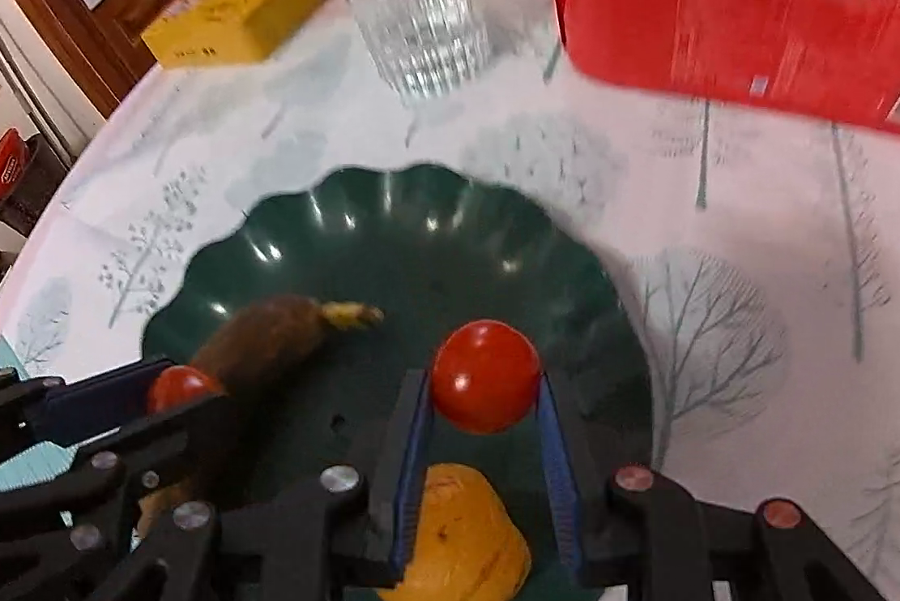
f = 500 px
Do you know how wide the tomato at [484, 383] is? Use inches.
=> 1.0 in
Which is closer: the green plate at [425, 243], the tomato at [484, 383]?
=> The tomato
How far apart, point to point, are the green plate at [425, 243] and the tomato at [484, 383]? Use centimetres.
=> 12.5 cm
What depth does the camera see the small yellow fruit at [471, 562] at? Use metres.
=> 0.121 m
